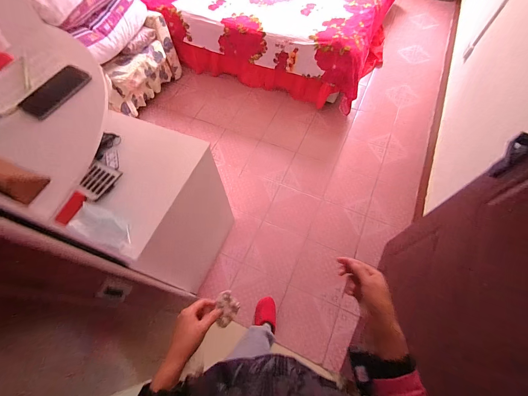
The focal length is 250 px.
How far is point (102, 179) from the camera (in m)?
0.856
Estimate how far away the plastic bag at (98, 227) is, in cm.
79.0
